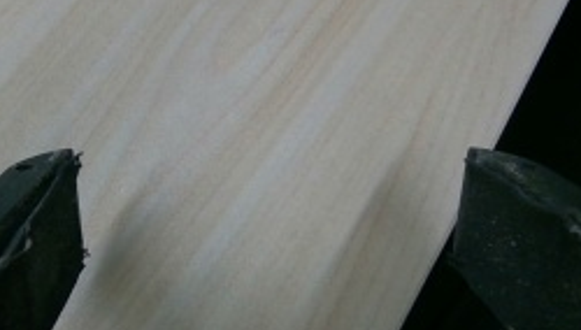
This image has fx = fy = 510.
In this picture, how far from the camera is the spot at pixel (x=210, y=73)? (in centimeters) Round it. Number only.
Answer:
12
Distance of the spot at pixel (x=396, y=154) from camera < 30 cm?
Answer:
yes
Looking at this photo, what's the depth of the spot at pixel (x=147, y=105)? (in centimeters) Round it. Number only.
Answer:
12
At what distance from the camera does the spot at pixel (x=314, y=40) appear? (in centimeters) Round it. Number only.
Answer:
13
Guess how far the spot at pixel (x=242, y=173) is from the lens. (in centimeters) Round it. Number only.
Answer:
12
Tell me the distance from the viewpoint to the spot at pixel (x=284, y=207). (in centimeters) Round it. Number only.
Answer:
12
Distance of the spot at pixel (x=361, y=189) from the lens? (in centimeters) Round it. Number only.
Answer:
12
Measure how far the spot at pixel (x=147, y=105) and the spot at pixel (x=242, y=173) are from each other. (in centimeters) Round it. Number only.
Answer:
3
